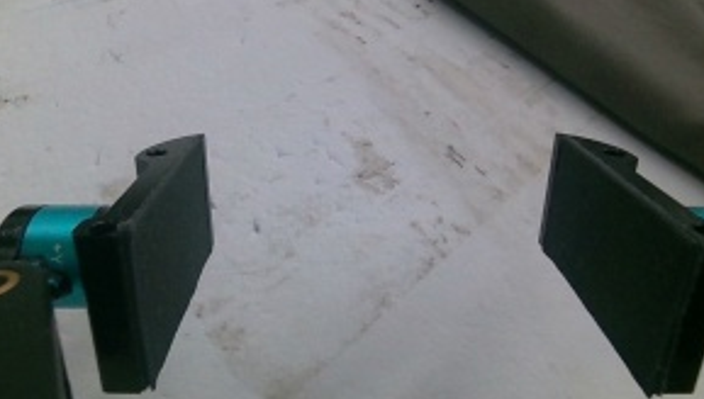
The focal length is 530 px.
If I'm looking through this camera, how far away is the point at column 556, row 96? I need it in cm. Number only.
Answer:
21.7
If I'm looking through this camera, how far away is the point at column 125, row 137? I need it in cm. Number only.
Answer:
15.4
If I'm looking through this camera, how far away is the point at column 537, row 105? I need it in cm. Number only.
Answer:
21.0
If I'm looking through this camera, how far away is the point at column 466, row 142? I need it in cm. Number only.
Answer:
18.7
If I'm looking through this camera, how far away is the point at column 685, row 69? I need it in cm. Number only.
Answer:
21.8
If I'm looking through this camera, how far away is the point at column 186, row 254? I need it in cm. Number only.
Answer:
9.2
